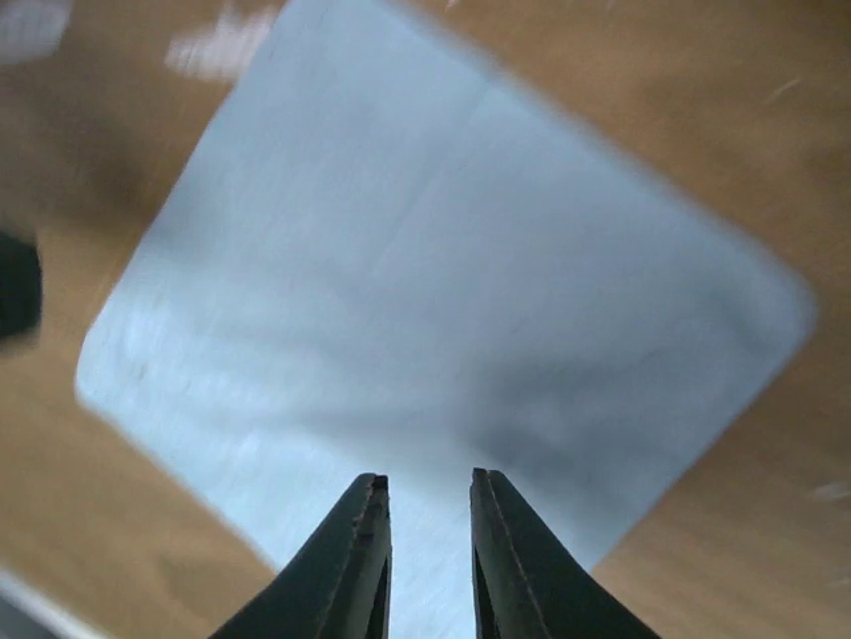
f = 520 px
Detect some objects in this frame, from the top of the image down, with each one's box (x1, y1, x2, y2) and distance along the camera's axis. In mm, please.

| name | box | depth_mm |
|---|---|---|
| light blue cloth | [78, 0, 814, 639] | 126 |
| black plastic part | [0, 232, 43, 341] | 96 |

